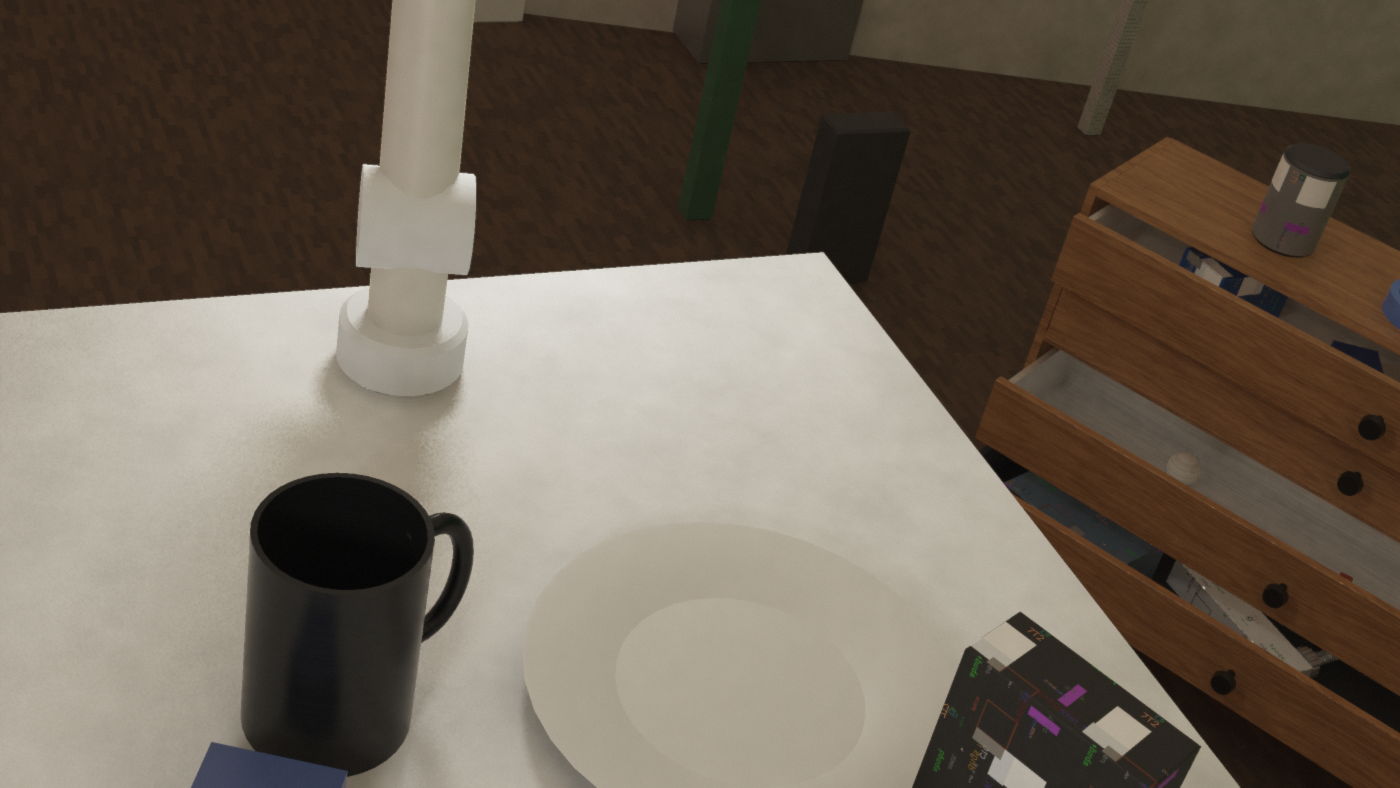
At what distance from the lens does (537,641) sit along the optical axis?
88.4cm

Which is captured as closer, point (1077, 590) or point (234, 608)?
point (234, 608)

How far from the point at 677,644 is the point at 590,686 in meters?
0.060

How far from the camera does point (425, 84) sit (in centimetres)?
96.2

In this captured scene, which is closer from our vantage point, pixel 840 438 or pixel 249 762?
pixel 249 762

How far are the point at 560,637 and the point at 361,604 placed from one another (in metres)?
0.162

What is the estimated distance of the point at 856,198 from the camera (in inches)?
106.60

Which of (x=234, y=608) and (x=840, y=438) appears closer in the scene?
(x=234, y=608)

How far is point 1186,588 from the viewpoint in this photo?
2.156 meters

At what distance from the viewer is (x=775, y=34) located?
3.349 m

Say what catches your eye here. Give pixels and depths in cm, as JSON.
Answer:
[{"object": "mug", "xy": [341, 643], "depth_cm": 76.1}]

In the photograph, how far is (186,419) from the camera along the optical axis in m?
0.989

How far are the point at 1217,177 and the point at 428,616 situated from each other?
1.546m

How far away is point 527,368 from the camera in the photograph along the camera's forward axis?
1084 mm

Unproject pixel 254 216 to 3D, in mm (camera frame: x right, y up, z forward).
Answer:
(-655, 261, 2658)

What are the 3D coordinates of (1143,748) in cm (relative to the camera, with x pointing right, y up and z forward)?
(16.7, -13.3, 68.1)

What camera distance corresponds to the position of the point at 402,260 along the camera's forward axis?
3.252ft

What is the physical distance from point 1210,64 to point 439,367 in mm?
2861
